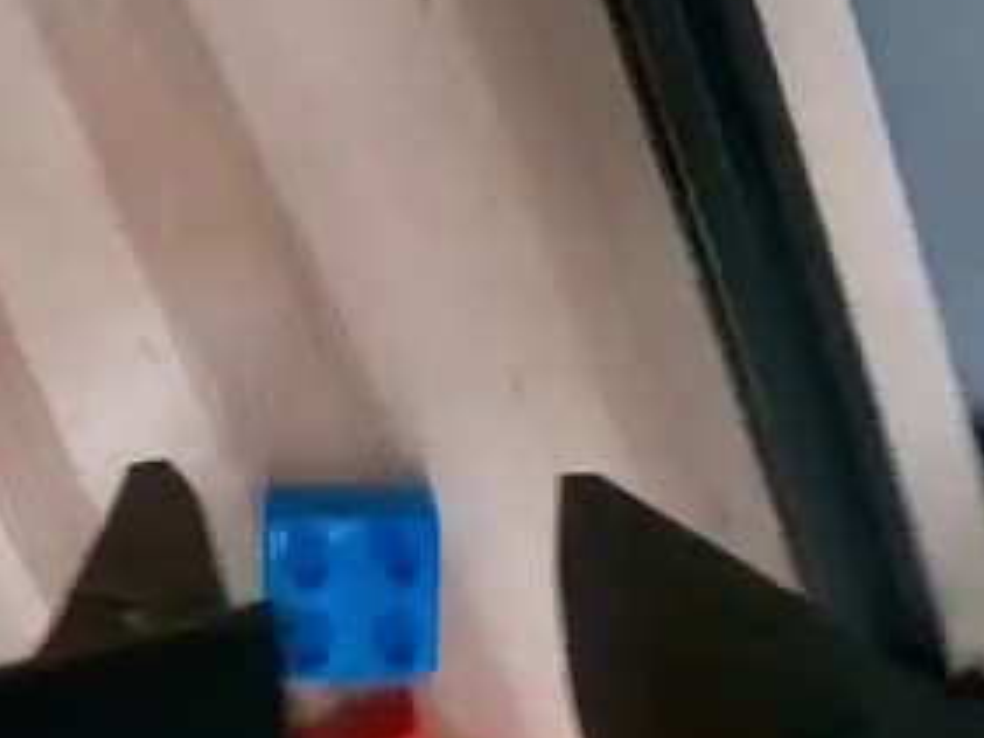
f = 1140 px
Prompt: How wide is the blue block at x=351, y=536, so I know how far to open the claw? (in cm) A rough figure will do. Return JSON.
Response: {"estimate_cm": 3}

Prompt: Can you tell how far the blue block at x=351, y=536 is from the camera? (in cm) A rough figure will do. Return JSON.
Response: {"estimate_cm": 20}

